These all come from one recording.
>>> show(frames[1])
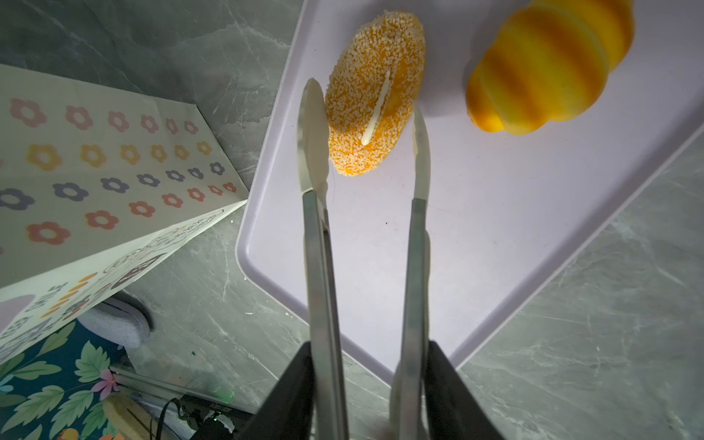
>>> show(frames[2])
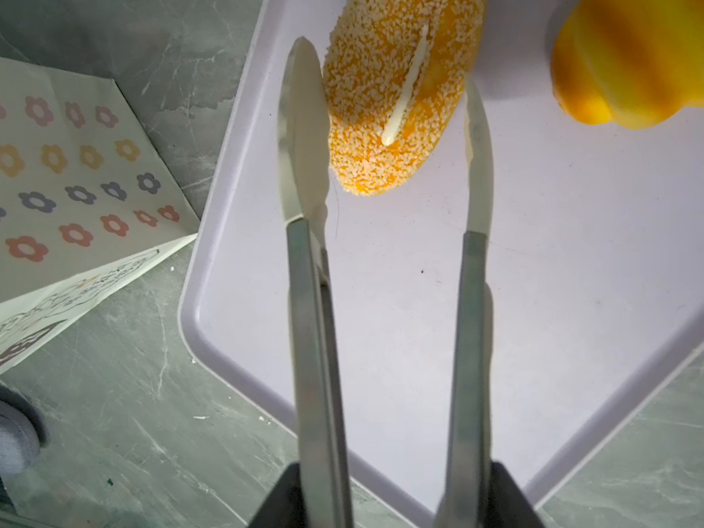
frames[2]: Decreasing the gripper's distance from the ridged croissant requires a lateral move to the right.
